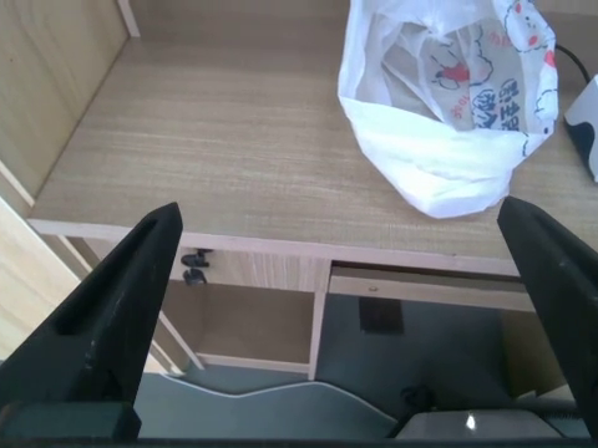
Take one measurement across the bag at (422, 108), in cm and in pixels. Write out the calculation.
Real span ≈ 22.2 cm
Endpoints: (344, 108), (557, 108)
Span in the image = 557 − 344 = 213 px
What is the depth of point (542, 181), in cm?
46.2
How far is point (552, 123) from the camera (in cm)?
40.7
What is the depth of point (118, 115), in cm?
50.0
